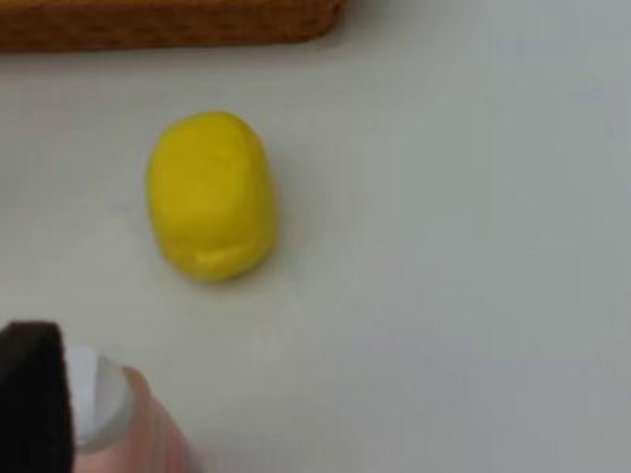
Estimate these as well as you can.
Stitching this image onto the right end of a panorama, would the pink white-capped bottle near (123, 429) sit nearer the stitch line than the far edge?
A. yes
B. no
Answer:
A. yes
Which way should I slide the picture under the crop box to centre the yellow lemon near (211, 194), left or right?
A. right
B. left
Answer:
A. right
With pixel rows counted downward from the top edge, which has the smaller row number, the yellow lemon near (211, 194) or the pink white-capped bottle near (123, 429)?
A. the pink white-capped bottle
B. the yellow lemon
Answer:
B. the yellow lemon
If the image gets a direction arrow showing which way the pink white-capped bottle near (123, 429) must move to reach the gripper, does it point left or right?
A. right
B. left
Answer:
A. right
